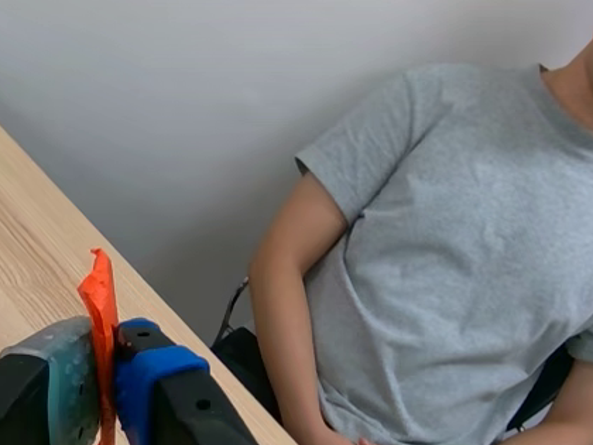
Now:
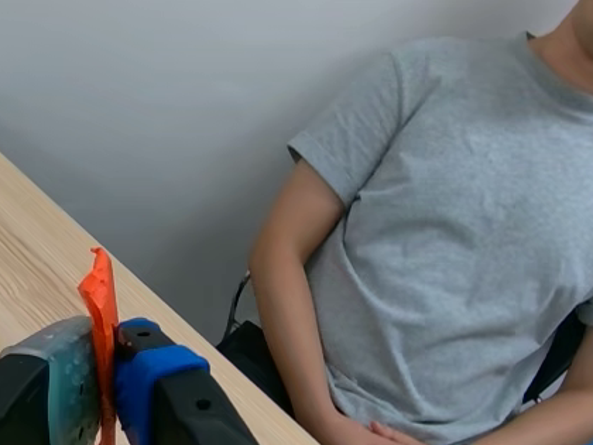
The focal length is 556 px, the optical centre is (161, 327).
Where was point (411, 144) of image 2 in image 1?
[419, 168]
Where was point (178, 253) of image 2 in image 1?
[176, 254]
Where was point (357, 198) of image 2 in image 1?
[361, 216]
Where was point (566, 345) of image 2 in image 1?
[554, 377]
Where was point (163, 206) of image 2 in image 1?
[165, 207]
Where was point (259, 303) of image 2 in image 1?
[255, 310]
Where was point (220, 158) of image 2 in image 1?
[228, 164]
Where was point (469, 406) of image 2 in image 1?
[454, 430]
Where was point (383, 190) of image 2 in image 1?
[387, 210]
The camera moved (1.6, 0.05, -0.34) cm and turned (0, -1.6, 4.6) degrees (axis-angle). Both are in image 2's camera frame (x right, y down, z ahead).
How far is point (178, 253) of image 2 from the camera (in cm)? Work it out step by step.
Match in image 1: (176, 254)
Lens distortion: small
With the camera's turn undone = (176, 254) rotated by (0, 1.6, -4.6) degrees = (186, 252)
Shift in x = 186 - 178 = 8 px, too small to triangulate
Estimated depth: about 109.5 cm
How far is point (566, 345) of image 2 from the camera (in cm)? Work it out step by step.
Match in image 1: (554, 377)
Lens distortion: too large to triangulate
Estimated depth: about 79.6 cm
